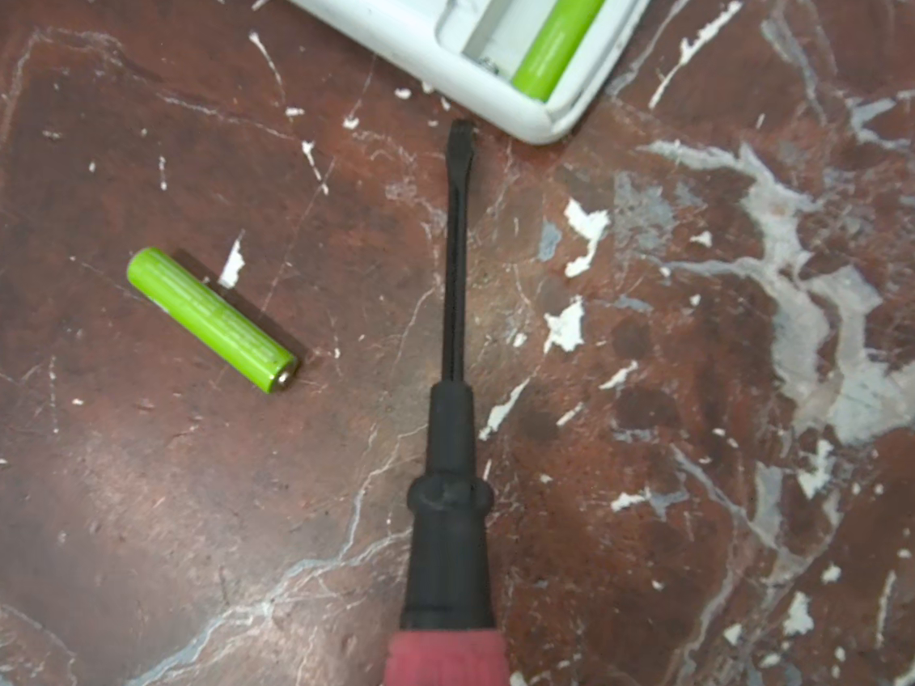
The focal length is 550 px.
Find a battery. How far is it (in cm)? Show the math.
Position in the image: (158, 276)
Edge pixels: (133, 256), (287, 380)
Size in the image = sqrt((287 - 133)**2 + (380 - 256)**2) = 198 px
Physical size ~ 4.5 cm
Depth = focal length * physical size / size in the image = 550 * 4.5 / 198 = 12.5 cm
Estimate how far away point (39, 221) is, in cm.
13.9
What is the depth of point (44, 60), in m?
0.14
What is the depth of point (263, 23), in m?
0.14
